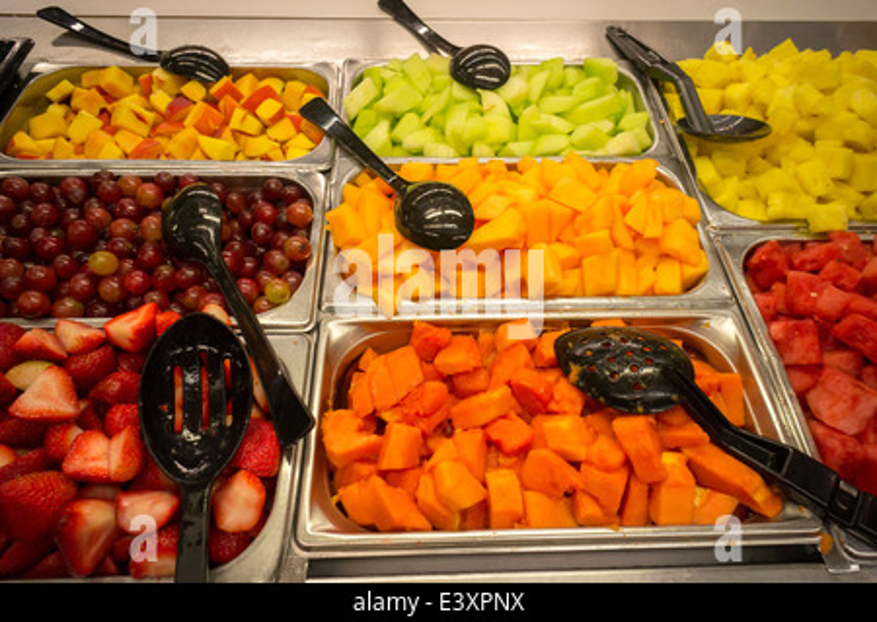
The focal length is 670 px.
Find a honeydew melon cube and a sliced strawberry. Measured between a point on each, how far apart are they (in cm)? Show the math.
Honeydew melon cube: at (595, 110), depth ≈ 64.0 cm
Sliced strawberry: at (86, 535), depth ≈ 38.0 cm
Gap in the image plane ≈ 47.6 cm
Depth gap = 64.0 − 38.0 = 26.0 cm
Distance = √(gap in the image plane² + depth gap²) = √(47.6² + 26.0²) = 54.2 cm
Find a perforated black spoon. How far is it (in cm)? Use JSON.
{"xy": [195, 426], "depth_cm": 41.7}
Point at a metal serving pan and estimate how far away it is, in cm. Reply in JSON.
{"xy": [536, 543], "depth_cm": 40.5}
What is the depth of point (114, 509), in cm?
39.4
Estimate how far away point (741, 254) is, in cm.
55.6
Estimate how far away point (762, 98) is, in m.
0.616
